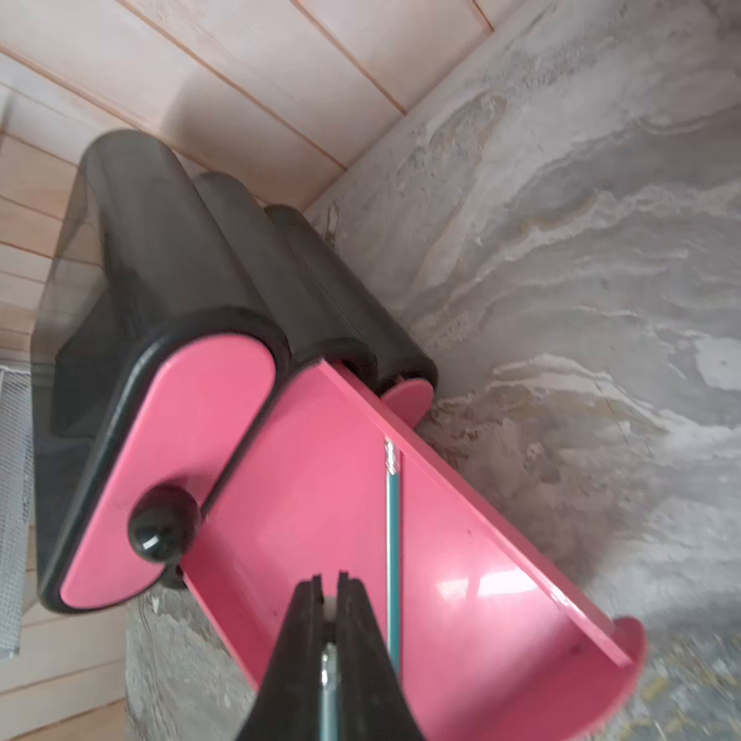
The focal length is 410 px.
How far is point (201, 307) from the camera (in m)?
0.152
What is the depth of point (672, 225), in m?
0.192
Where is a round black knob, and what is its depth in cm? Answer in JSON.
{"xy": [165, 520], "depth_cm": 18.0}
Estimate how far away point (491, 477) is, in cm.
23.8
